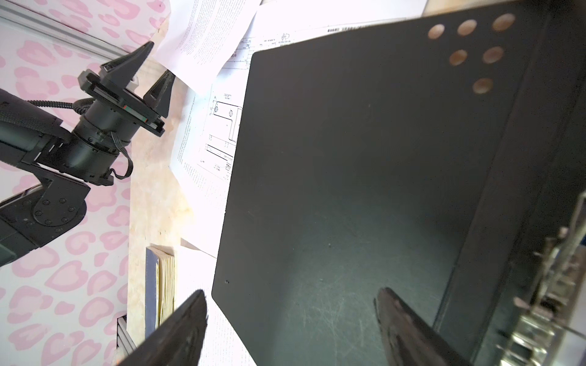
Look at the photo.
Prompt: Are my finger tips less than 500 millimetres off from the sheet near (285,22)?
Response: Yes

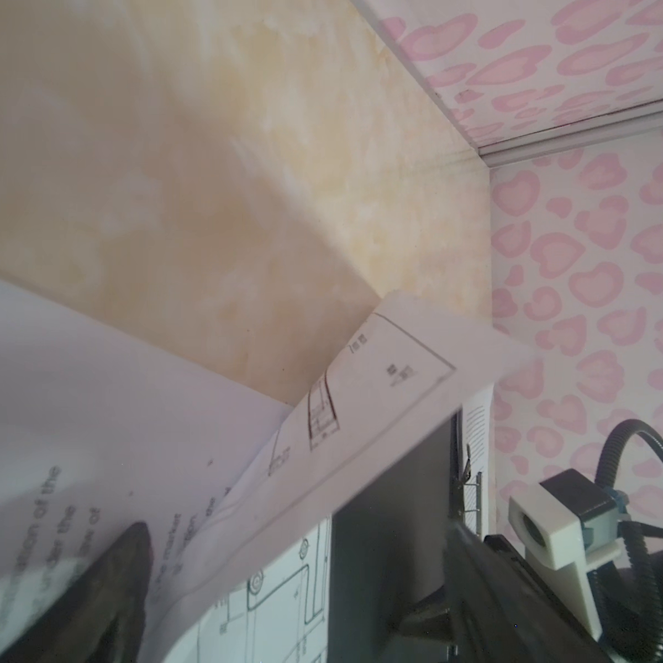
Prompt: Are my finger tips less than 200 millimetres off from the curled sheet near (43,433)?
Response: Yes

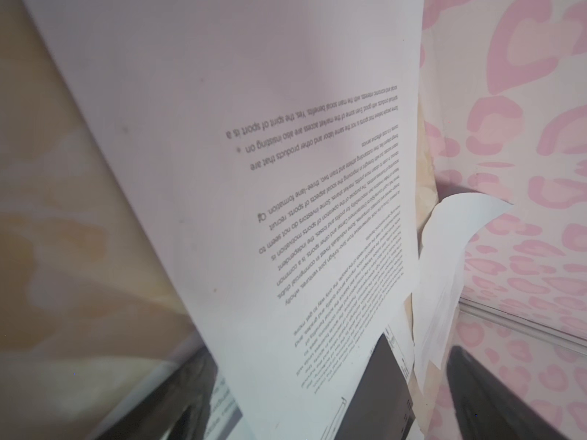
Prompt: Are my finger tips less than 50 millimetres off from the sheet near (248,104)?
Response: No

